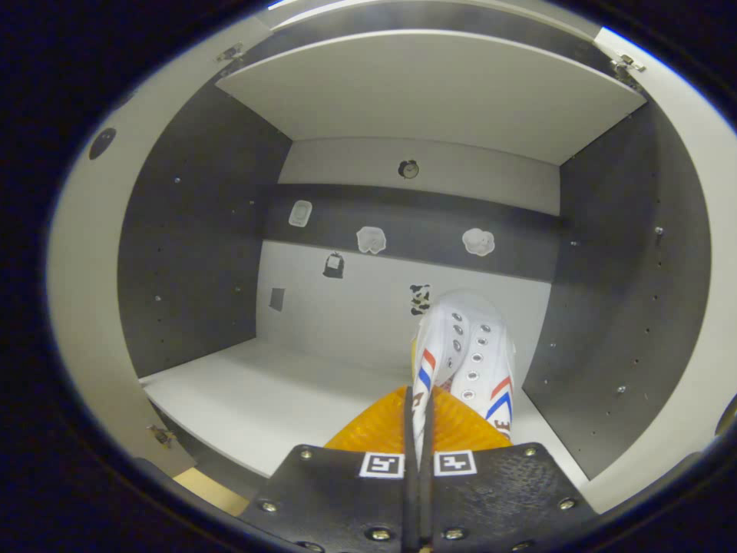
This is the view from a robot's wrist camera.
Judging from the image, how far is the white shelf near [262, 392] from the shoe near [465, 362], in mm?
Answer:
261 mm or so.
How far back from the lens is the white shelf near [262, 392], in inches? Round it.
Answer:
Around 11 in.
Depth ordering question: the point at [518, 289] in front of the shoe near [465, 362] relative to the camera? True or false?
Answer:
False.
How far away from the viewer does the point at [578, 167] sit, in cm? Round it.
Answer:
Close to 23 cm.
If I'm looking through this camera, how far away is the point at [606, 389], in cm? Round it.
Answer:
Roughly 12 cm.
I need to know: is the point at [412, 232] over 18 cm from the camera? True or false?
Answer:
True.
